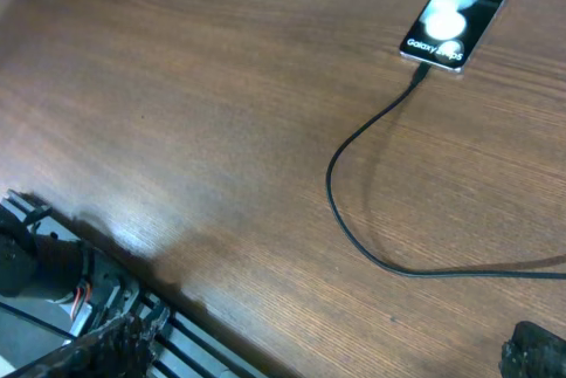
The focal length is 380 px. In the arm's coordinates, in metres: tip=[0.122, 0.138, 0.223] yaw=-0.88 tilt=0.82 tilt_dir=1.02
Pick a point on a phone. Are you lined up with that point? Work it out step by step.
Phone: pixel (448, 28)
Going straight down, the gripper lands at: (426, 332)
Gap right in the image ≈ 0.043 m
Gap up in the image ≈ 0.290 m
Image right, in the arm's axes = (cos(yaw), sin(yaw)) = (cos(-0.88), sin(-0.88)) = (0.637, -0.771)
Image up, in the arm's axes = (-sin(yaw), cos(yaw)) = (0.771, 0.637)
Move = gap right · image right + gap up · image up = 0.043 · (0.637, -0.771) + 0.290 · (0.771, 0.637) = (0.251, 0.152) m
New position = tip + move = (0.122, 0.138) + (0.251, 0.152) = (0.373, 0.290) m
Distance to move = √(0.251² + 0.152²) = 0.293 m
Lined up (within 0.02 m)? 0.293 ≥ 0.02, so no
